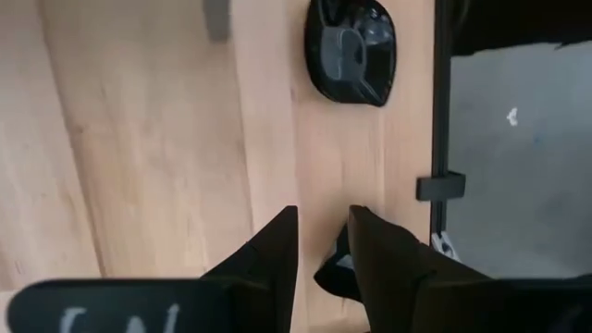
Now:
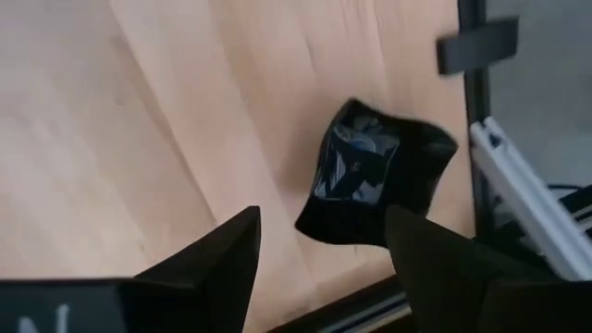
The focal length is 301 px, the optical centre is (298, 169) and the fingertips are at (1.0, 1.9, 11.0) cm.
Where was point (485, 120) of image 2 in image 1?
[441, 232]
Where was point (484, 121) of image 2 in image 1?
[440, 233]
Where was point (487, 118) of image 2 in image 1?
[442, 232]
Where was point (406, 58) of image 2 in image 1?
[397, 186]
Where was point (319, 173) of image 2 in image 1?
[334, 245]
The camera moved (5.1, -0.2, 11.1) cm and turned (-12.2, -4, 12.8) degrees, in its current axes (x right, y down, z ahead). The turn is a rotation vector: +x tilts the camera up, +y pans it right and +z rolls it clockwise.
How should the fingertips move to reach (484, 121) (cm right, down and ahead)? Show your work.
In image 1: (440, 233)
Lens distortion: small, but the point shifts too little to triangulate reliably
Depth ≈ 22.1 cm
Right of the camera ≈ 13.8 cm
Down from the camera ≈ -3.6 cm
From the fingertips = (right, down, depth) - fingertips = (13.8, -3.6, 22.1) - (1.0, 1.9, 11.0) = (12.8, -5.5, 11.1) cm
Between the fingers? no
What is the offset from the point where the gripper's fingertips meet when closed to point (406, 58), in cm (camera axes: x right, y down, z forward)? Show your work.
In image 1: (397, 186)
Lens distortion: small
Without the rotation = (397, 186) rotated by (12.2, 4, -12.8) degrees = (417, 96)
Disparity in y = 96 - 58 = 38 px
Pixels from centre = 96 - 169 = -73 px
Depth = (focal length · move down - pixels from centre · move ahead) / disparity = (301 · (-0.2) - (-73) · 11.1) / 38 = (-60.2 - (-810.3)) / 38 = 750.1 / 38 = 19.7 cm
Right of the camera = (x - centre x) · depth / focal length = (406 - 298) · 19.7 / 301 = 7.1 cm
Down from the camera = (y - centre y) · depth / focal length = (58 - 169) · 19.7 / 301 = -7.3 cm
From the fingertips = (right, down, depth) - fingertips = (7.1, -7.3, 19.7) - (1.0, 1.9, 11.0) = (6.1, -9.2, 8.7) cm
Between the fingers? no
